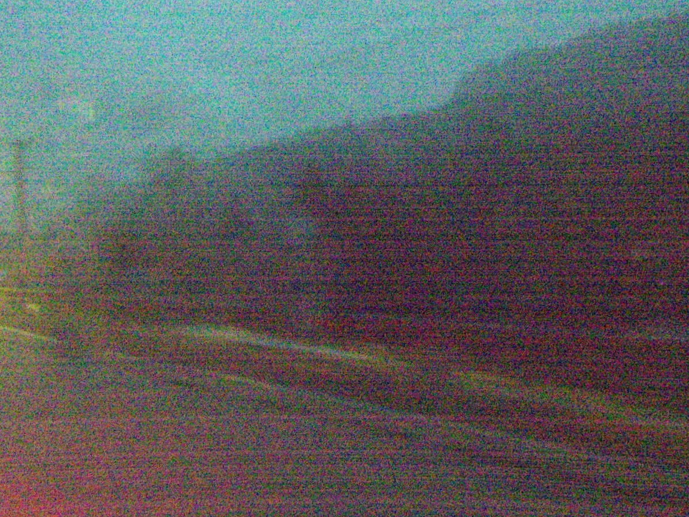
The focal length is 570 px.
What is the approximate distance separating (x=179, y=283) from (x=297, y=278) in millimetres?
11439

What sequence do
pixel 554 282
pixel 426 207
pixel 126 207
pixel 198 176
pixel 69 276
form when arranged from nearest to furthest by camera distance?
pixel 554 282
pixel 426 207
pixel 126 207
pixel 69 276
pixel 198 176

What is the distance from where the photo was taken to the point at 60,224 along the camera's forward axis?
46234 millimetres

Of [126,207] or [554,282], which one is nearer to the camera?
[554,282]

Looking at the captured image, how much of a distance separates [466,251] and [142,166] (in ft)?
181

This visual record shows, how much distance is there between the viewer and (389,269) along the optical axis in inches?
866

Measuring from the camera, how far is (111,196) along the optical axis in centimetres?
4185

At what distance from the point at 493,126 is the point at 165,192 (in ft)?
179

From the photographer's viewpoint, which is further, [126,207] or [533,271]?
[126,207]

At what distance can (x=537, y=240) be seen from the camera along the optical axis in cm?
1787

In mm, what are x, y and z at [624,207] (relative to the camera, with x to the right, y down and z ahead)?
(8214, -1443, 16872)

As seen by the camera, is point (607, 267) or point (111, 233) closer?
point (607, 267)

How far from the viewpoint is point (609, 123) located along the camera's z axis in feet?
54.4

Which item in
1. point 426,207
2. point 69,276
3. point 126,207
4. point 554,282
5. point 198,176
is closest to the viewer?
point 554,282

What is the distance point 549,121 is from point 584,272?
4.85m

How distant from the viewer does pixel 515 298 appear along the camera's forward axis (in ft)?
59.7

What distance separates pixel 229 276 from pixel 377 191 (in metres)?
9.66

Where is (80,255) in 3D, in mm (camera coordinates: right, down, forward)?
(-19636, -226, 42425)

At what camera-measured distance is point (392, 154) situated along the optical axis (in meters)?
24.4

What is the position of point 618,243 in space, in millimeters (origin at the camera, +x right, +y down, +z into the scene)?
(7788, -422, 16420)

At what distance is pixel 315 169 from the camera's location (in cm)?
6645

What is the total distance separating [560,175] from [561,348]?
6.20 m

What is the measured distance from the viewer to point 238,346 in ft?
69.0
